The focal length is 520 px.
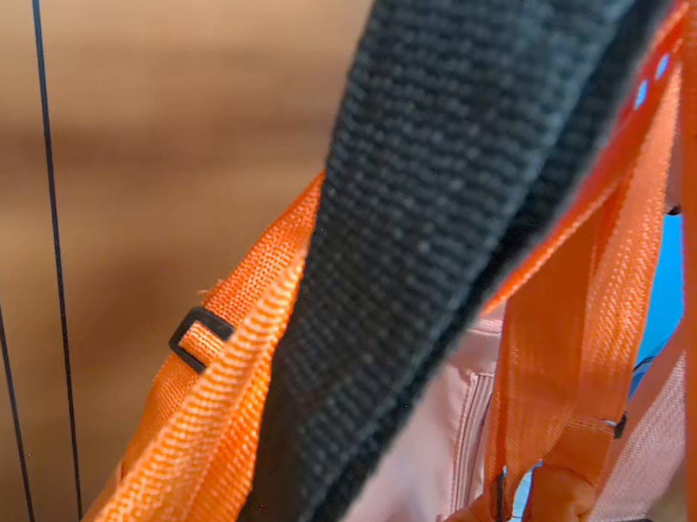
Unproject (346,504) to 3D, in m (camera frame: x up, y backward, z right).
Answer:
(-0.028, -0.062, 0.000)

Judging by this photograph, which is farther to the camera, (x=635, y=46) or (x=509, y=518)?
(x=509, y=518)

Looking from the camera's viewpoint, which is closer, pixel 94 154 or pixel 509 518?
pixel 94 154

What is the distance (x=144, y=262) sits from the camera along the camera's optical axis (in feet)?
0.972

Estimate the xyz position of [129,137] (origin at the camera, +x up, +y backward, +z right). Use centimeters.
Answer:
(6.2, -26.3, -11.7)

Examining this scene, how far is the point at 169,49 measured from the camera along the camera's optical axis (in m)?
0.260

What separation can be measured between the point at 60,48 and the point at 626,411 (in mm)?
308

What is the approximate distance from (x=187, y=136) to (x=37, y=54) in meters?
0.083

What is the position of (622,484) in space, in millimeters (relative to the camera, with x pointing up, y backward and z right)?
(-105, -281, 130)

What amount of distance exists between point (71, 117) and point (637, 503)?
33.9cm

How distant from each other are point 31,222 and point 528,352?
0.813ft

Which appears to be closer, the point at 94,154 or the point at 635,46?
the point at 635,46

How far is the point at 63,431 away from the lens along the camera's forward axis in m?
0.309

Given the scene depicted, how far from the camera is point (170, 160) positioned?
0.282 metres

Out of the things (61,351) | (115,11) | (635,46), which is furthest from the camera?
(61,351)

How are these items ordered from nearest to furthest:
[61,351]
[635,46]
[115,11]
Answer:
[635,46], [115,11], [61,351]

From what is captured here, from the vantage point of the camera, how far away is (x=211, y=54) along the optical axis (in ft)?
0.899

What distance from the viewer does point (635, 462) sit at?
275 mm

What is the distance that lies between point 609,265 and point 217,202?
0.657 ft

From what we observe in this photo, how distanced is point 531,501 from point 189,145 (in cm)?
25.1

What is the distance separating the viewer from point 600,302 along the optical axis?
0.721ft

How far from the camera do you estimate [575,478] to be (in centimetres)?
26.7

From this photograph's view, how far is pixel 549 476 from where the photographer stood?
0.879 ft
